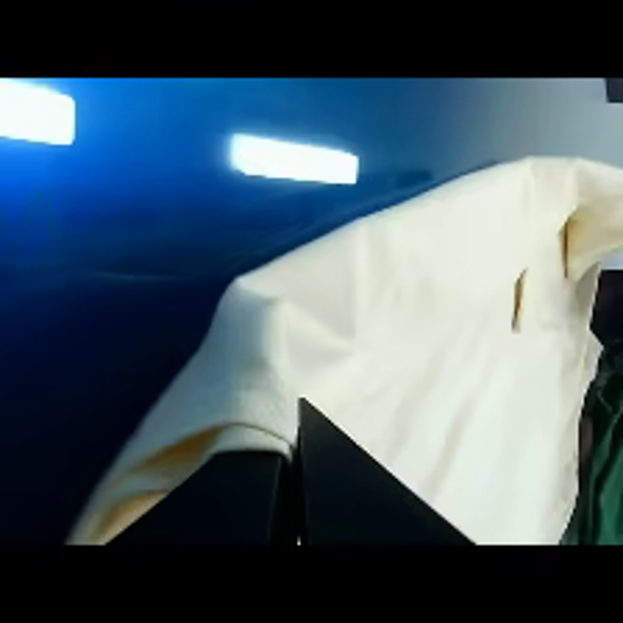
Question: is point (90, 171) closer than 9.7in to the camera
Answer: yep

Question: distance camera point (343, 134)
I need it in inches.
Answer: It's roughly 10.4in from the lens.

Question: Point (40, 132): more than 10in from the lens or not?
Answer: nope

